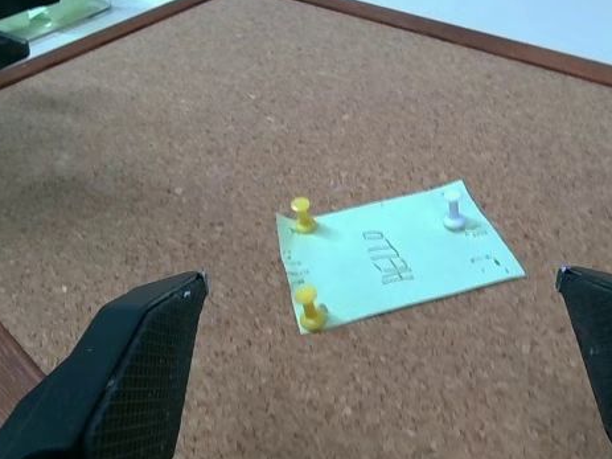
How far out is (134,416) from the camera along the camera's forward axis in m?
0.068

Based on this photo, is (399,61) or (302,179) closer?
(302,179)

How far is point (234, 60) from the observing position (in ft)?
0.997

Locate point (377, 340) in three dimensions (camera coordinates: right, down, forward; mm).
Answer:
(22, 34, 156)

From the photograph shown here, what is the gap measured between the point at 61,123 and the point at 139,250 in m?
0.115

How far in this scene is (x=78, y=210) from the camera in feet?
0.708

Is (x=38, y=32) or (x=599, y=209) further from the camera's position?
(x=38, y=32)

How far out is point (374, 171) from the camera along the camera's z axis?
0.216 m

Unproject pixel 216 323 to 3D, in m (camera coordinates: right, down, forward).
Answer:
(-0.029, 0.030, 0.167)

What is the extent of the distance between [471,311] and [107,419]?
0.407 ft

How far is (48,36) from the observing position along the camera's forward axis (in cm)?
38.2

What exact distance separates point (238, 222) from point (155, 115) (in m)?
0.098

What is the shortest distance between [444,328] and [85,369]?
0.378 ft

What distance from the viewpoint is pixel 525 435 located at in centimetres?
13.0

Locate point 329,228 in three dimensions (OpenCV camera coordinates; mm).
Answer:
(9, 0, 193)

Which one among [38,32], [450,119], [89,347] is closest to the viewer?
[89,347]

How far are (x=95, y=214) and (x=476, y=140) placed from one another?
0.164 m

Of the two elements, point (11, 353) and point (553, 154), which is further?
point (553, 154)

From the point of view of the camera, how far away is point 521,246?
17.7 cm

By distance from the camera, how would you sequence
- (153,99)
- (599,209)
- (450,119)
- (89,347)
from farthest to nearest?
(153,99) → (450,119) → (599,209) → (89,347)

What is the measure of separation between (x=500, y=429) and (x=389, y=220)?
8.6 cm

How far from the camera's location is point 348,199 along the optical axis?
8.06 inches

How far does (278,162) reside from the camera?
0.227 m
